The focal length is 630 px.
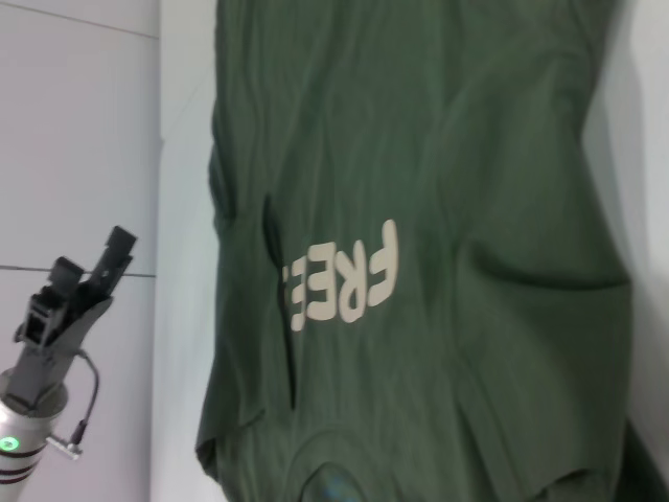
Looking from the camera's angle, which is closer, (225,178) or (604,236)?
(604,236)

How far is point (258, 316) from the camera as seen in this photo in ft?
1.768

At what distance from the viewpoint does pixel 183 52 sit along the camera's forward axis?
86.4 centimetres

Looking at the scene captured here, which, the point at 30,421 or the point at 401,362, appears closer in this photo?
the point at 401,362

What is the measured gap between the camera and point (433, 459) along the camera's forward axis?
32.2 centimetres

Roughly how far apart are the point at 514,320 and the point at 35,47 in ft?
3.015

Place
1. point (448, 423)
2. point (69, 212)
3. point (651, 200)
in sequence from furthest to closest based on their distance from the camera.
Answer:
point (69, 212) → point (448, 423) → point (651, 200)

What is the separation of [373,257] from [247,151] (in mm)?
256

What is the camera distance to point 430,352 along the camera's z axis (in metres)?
0.325

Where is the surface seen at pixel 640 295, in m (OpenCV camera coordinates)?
(0.106, 0.014, 0.225)

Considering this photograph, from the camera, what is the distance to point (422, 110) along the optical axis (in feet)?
1.128

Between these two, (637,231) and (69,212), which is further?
(69,212)

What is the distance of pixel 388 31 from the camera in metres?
0.382

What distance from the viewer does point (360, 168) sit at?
1.329 feet

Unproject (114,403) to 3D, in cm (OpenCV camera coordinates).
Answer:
(-32.9, 21.6, 92.9)

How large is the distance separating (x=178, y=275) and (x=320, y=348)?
0.446 meters

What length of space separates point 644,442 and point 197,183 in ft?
2.087

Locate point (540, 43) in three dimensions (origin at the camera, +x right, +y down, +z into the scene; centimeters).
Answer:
(8.4, -8.9, 27.0)

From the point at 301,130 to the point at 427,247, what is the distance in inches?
7.71

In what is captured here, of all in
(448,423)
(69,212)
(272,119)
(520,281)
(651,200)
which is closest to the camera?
(651,200)

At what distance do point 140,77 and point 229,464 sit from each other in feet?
2.237

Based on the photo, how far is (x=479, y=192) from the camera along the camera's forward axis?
11.25 inches

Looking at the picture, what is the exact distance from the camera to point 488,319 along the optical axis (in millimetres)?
276
